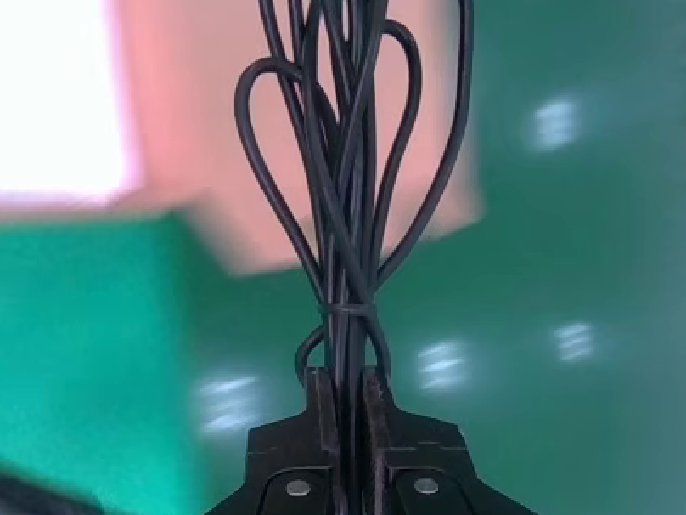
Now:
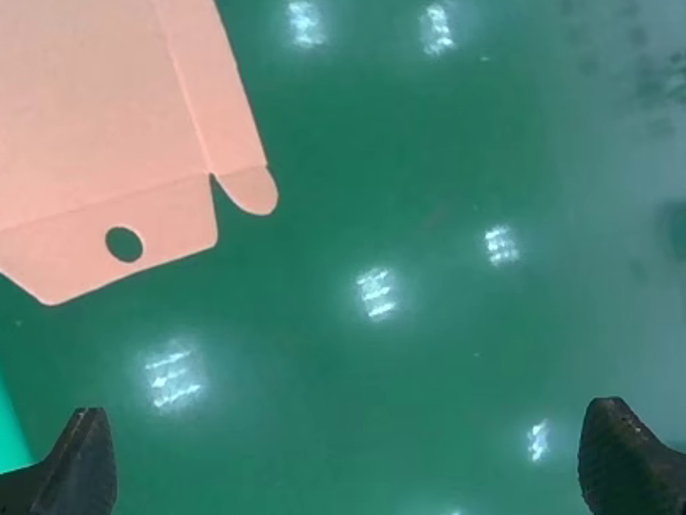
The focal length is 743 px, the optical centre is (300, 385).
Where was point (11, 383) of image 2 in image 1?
[184, 340]
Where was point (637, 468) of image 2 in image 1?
on the gripper
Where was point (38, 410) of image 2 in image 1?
[201, 373]
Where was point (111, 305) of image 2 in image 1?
[281, 291]
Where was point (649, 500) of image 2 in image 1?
on the gripper
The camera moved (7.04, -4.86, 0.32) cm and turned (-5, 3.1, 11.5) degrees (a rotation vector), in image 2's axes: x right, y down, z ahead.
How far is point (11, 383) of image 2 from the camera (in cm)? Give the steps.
Match in image 1: (184, 340)
Lens distortion: small
Corrected for the turn = (184, 340) rotated by (5, -3.1, -11.5) degrees = (128, 303)
Parallax in x = 128 − 11 = 117 px
Pixels from centre = 128 − 300 = -172 px
Depth = (focal length × move right − pixels from centre × move ahead) / parallax = (743 × 7.04 − (-172) × 0.32) / 117 = (5230.72 − (-55.04)) / 117 = 5285.76 / 117 = 45.2 cm
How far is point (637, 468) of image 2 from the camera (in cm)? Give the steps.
Match in image 1: it moves with the camera, so can't triangulate
Depth ≈ 12.4 cm
